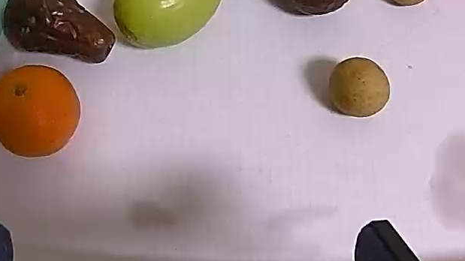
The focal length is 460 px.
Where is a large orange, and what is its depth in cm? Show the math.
Location: (34, 109)
Opposite edges: (34, 65), (34, 156)
Size in pixels = 156 - 65 = 91 px
Physical size: about 3.7 cm
Distance from the camera = focal length * physical size / size in pixels = 460 * 3.7 / 91 = 18.7 cm
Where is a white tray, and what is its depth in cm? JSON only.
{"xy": [209, 178], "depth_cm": 18.9}
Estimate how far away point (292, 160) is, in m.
0.19
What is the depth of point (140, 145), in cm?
19.7
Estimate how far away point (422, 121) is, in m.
0.19
